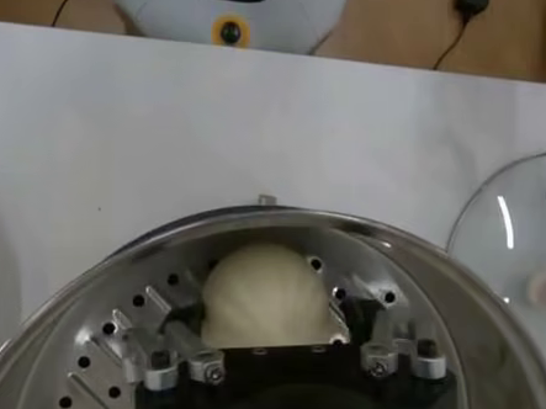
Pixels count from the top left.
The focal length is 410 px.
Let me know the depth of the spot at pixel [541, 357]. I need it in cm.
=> Approximately 19.8cm
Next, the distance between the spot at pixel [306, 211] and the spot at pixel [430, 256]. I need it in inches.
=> Approximately 2.4in
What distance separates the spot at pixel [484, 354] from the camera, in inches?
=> Approximately 9.1in
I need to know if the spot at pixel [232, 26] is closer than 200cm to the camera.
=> Yes
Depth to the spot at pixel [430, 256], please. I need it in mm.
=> Approximately 186mm
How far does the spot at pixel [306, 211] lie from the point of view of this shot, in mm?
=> Approximately 175mm
